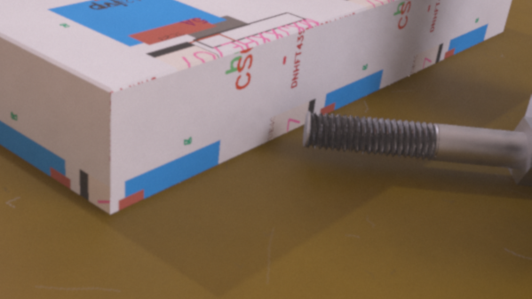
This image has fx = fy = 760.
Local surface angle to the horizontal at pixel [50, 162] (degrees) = 90
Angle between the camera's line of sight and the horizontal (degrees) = 28
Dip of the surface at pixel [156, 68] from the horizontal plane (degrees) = 1
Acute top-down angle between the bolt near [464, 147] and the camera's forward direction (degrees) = 87
